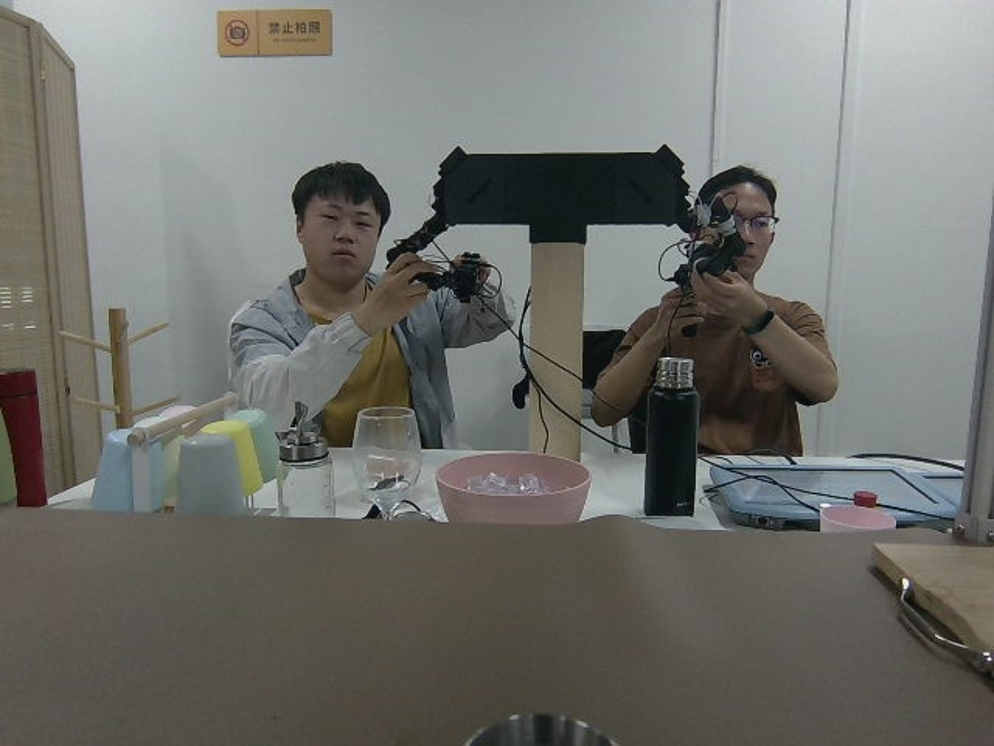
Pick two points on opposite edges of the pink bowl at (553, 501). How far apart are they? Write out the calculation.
True size ≈ 17.6 cm
Opposite edges: (438, 488), (587, 488)
Apparent size = 587 − 438 = 149 px
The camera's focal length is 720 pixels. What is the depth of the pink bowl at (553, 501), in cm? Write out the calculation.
Depth = focal length × true size ÷ apparent size = 720 × 17.6 ÷ 149 = 85.0 cm
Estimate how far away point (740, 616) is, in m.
0.520
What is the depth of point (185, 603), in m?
0.536
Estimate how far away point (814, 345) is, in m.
1.536
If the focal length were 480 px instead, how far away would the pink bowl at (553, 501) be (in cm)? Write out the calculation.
Depth = focal length × true size ÷ apparent size = 480 × 17.6 ÷ 149 = 56.7 cm
